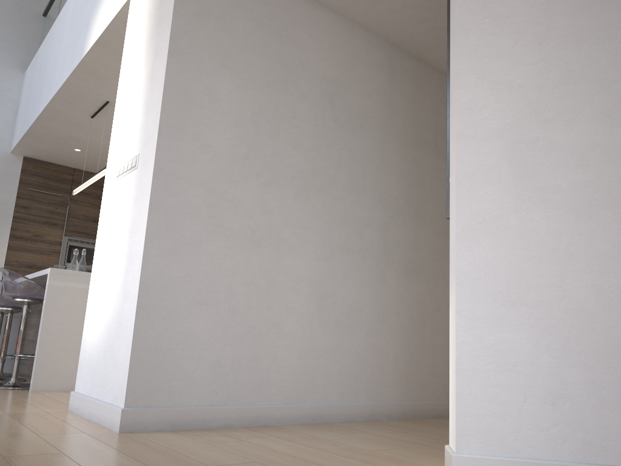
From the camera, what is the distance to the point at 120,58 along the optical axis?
416 cm

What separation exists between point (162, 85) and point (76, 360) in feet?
7.36

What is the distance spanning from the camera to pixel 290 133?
3.07 meters

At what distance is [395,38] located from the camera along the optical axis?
369cm

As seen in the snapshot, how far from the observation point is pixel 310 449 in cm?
214

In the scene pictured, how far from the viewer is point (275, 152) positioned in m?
2.99

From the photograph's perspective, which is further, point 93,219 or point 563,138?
point 93,219

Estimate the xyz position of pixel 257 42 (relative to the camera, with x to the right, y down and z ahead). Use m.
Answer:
(-0.30, -1.06, 3.01)

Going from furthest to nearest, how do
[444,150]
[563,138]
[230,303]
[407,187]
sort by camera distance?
[444,150]
[407,187]
[230,303]
[563,138]

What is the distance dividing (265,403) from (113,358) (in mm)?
782

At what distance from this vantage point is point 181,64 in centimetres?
269

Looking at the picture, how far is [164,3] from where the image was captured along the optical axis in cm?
284

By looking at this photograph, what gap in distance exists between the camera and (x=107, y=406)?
7.95ft

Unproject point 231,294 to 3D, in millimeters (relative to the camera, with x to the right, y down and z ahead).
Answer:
(-394, 309, 2700)

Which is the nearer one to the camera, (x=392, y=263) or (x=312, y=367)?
(x=312, y=367)

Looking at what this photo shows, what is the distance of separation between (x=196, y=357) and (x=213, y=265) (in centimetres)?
45

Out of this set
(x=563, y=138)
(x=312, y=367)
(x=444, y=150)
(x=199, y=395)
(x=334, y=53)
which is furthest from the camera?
(x=444, y=150)

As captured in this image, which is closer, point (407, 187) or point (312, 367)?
point (312, 367)

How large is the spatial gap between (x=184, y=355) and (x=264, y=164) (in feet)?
3.57

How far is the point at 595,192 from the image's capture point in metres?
1.81

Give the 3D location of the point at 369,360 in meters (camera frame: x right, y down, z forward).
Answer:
(0.35, 0.76, 3.22)

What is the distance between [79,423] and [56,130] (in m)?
4.14

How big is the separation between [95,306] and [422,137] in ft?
7.92
